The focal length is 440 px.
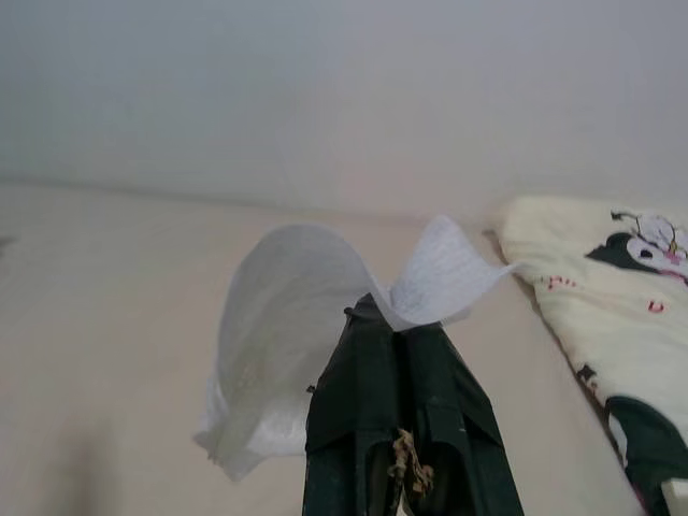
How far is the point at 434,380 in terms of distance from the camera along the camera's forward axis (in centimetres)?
7.0

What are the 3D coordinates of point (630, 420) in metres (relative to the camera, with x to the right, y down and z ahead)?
(0.272, 0.160, 0.414)

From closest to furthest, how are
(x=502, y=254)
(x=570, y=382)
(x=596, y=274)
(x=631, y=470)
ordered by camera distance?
(x=631, y=470) → (x=570, y=382) → (x=596, y=274) → (x=502, y=254)

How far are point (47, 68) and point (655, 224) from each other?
3.683ft

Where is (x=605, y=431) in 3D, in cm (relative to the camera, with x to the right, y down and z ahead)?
(26.7, 18.3, 44.4)

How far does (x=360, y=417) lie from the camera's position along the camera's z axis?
0.210 feet

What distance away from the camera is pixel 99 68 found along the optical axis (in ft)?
2.639

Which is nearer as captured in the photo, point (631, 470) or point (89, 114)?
point (631, 470)

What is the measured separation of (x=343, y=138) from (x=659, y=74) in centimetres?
57.5

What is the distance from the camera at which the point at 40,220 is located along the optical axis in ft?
2.579

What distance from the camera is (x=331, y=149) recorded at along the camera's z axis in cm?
82.1

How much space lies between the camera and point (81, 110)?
0.836 m

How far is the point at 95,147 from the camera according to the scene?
34.04 inches

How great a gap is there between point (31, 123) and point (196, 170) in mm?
335

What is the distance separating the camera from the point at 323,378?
3.08 inches

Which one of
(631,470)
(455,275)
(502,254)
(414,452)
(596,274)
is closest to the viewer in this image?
(414,452)

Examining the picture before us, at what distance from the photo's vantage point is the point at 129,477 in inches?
14.70

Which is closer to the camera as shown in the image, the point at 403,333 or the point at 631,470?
the point at 403,333

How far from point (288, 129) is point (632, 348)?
24.95 inches

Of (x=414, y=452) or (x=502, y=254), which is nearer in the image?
(x=414, y=452)

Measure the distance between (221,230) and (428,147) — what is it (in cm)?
40.7

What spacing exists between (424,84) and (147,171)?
564 mm

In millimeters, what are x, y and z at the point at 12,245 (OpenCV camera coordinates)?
(-551, -11, 721)
